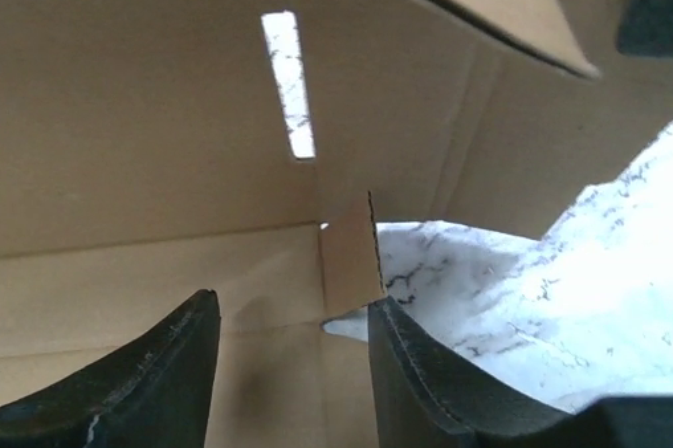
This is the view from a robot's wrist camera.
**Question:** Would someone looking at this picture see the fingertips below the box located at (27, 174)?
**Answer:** yes

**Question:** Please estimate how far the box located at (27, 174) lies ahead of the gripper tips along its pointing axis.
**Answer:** 1.0cm

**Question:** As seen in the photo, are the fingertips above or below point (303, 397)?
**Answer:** above

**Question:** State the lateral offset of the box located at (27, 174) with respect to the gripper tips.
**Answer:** 5.7cm left

